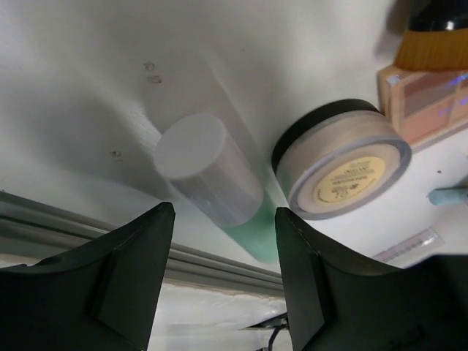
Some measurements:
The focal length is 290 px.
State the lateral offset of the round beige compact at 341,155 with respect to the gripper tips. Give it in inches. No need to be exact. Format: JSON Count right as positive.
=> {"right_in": 2}
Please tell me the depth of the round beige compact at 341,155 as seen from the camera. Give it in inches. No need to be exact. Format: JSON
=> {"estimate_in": 5}
